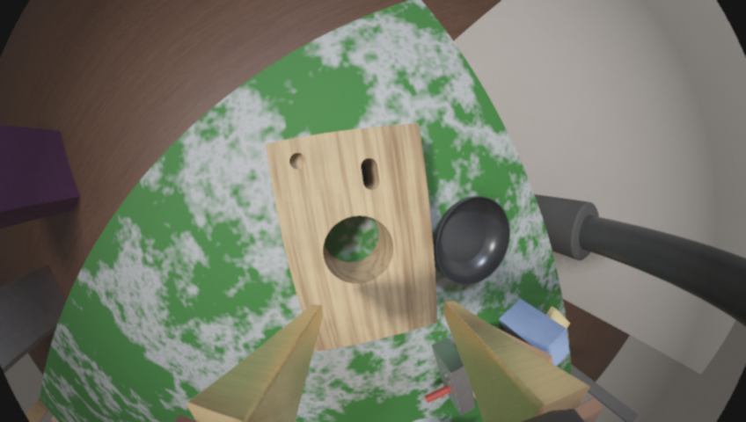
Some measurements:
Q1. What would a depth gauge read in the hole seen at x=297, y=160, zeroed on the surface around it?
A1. 6 millimetres

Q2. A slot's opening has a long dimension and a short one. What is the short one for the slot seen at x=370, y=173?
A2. 12 millimetres

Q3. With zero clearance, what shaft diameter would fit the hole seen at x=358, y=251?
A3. 52 millimetres

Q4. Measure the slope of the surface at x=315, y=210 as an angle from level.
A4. 0 deg

